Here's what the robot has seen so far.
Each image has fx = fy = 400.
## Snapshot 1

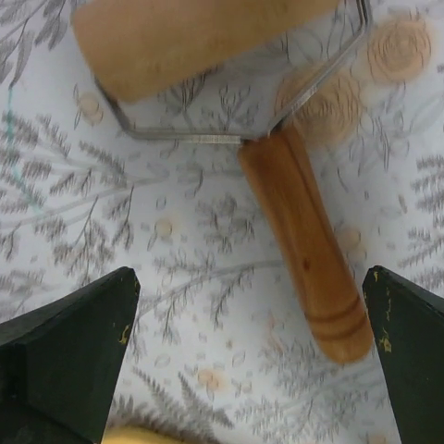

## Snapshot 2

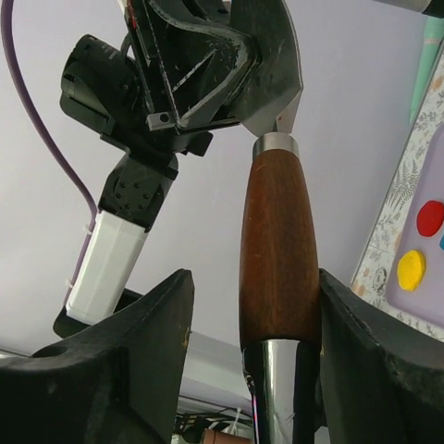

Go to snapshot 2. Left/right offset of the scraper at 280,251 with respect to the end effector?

Maybe 0.9 cm right.

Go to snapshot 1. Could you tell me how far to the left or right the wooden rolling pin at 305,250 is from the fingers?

2.4 cm right, more or less.

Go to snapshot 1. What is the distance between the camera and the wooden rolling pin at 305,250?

17.6 cm.

